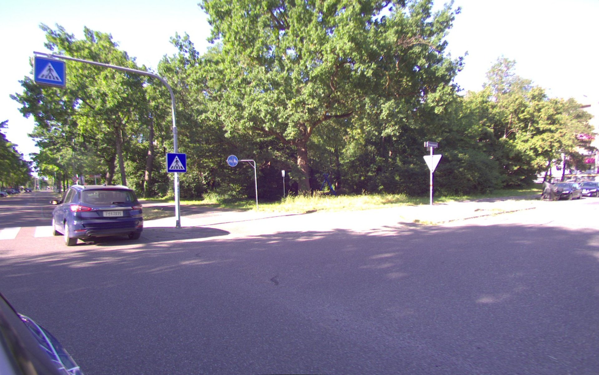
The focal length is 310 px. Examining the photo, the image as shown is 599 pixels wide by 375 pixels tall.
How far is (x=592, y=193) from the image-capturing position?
28.4 m

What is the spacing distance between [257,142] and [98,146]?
18.8 meters

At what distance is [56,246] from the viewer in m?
8.38

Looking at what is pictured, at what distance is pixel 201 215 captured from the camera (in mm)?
16851

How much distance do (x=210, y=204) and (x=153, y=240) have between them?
16889 millimetres

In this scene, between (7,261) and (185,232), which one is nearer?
(7,261)

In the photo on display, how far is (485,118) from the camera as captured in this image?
37.7m

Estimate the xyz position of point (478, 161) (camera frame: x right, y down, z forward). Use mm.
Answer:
(15850, -2126, 26924)

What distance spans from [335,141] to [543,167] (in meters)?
30.8

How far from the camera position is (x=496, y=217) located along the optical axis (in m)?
14.6

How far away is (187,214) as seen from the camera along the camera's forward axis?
58.8 feet

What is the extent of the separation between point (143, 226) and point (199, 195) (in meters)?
29.9

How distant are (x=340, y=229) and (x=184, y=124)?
12437 millimetres

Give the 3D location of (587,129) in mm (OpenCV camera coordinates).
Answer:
(47459, -8883, 50444)

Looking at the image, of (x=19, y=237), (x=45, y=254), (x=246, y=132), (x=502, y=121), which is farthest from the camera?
(x=502, y=121)

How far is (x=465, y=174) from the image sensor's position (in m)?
27.2

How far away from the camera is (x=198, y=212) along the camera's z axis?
63.2 feet

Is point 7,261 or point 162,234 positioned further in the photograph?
point 162,234

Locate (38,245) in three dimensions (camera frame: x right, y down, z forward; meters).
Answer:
(-7.20, 1.60, 8.74)

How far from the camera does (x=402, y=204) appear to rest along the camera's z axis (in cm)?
2034

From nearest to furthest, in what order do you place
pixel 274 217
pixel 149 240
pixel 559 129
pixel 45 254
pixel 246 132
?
pixel 45 254 < pixel 149 240 < pixel 274 217 < pixel 246 132 < pixel 559 129

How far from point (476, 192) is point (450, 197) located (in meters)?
2.74

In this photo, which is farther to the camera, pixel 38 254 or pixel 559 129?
pixel 559 129
